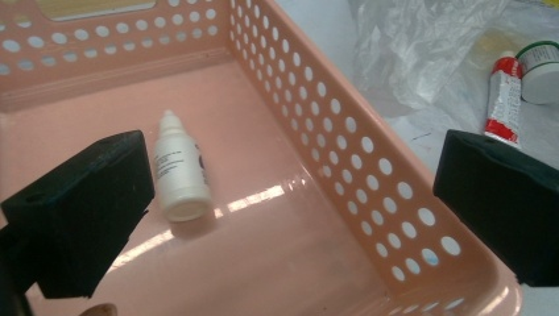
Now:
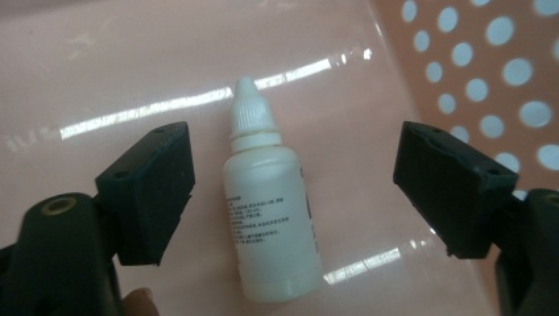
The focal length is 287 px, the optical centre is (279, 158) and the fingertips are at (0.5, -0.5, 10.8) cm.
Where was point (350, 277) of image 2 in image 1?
[234, 210]
